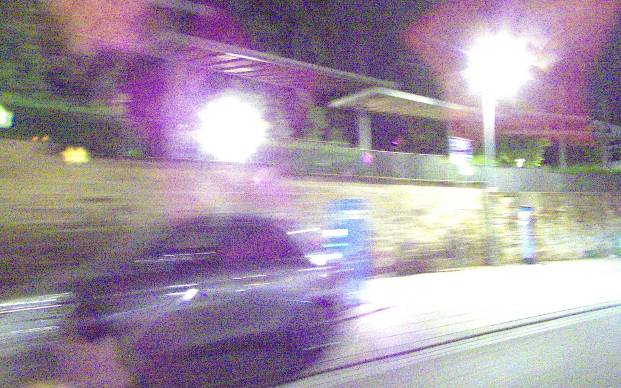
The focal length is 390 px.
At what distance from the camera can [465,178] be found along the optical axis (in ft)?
41.2

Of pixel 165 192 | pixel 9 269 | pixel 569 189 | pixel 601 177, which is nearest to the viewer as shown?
pixel 9 269

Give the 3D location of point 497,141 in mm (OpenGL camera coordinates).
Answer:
(12086, 3257, -26004)

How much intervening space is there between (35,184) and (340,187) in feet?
20.3

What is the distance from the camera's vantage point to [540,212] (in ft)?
48.4

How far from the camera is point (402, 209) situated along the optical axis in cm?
1090

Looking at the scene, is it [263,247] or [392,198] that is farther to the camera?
[392,198]

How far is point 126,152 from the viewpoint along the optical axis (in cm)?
809

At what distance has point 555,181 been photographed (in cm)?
1703

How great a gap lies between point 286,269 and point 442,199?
8.75 meters

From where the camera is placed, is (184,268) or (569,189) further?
(569,189)

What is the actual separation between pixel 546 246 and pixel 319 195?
33.3 ft

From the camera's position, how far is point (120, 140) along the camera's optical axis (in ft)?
26.6

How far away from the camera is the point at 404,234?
10790mm

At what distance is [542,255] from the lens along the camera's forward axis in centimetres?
1440

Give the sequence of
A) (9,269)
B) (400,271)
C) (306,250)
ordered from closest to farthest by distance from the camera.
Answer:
(306,250)
(9,269)
(400,271)

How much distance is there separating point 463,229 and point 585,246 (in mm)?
7234

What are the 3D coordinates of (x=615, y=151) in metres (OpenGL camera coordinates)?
(32.27, 4.31, -42.98)

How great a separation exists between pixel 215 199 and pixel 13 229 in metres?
3.28

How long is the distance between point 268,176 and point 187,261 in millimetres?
5021

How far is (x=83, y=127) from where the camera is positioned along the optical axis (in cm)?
750

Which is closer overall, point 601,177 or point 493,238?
point 493,238

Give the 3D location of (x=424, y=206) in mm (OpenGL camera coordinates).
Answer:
(3305, -362, -11476)
